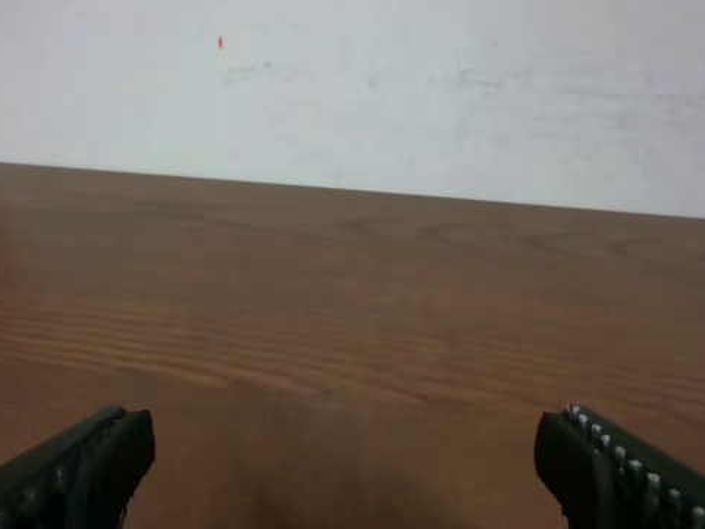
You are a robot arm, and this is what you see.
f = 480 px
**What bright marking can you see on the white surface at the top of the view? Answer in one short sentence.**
There is a small red mark on it, towards the left.

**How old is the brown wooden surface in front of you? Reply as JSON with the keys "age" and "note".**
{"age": null, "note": "I can't tell the age of the wooden surface from a photo."}

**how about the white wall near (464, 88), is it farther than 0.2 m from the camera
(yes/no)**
Yes.

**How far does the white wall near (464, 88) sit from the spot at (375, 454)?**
About 0.426 m.

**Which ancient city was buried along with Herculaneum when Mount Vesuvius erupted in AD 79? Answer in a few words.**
Pompeii

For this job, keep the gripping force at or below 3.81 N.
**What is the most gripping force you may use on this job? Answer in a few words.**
3.81 N

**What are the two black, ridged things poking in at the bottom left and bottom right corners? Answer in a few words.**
My gripper's fingers

